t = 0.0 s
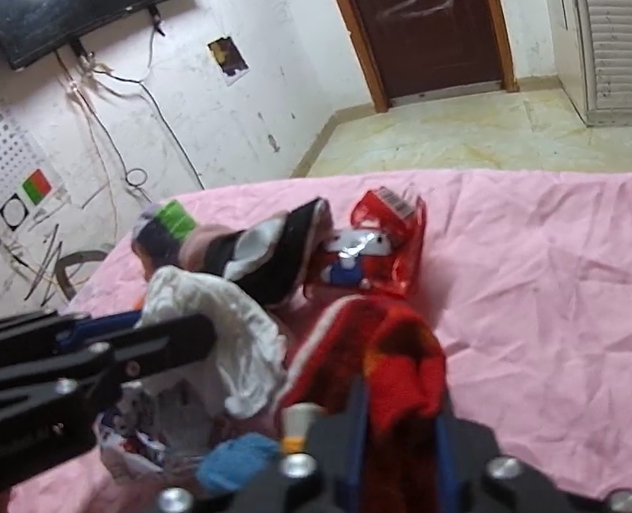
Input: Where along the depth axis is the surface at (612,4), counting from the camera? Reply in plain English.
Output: 107.8 centimeters, roughly.
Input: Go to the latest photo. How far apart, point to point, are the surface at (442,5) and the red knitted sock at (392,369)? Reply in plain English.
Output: Somewhere around 243.4 centimeters.
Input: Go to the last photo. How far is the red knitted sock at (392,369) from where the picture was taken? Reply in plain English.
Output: It's 10.4 centimeters away.
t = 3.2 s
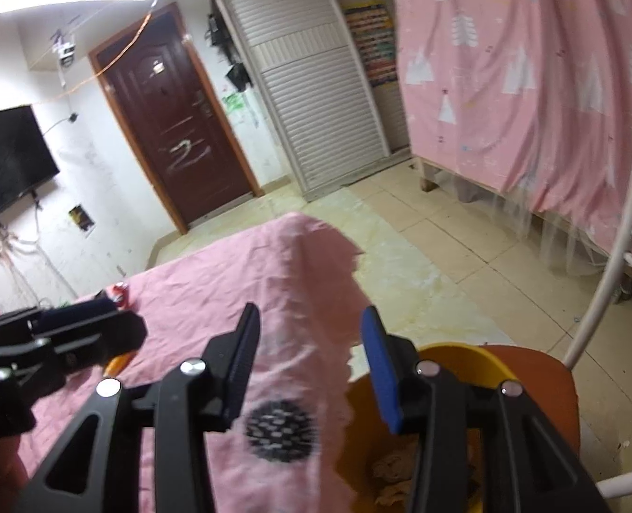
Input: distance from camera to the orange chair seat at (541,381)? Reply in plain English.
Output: 35.1 centimeters from the camera.
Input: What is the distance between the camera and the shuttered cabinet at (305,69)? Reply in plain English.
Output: Depth: 168.4 centimeters.
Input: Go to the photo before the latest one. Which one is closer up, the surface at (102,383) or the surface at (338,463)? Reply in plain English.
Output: The surface at (338,463) is closer.
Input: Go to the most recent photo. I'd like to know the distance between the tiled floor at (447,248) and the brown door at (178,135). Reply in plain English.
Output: ~231.3 centimeters
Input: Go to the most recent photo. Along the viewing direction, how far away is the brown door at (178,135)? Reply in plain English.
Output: Its depth is about 222.1 centimeters.
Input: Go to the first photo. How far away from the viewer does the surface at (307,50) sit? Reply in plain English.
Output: Somewhere near 231.5 centimeters.
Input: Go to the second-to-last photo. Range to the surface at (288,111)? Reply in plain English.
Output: It's 208.6 centimeters away.
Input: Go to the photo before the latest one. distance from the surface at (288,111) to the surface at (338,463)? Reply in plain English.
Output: They're about 218.0 centimeters apart.
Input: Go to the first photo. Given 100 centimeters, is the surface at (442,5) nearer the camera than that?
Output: no
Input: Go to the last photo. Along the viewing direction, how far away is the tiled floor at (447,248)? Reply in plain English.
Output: I'd estimate 131.1 centimeters.
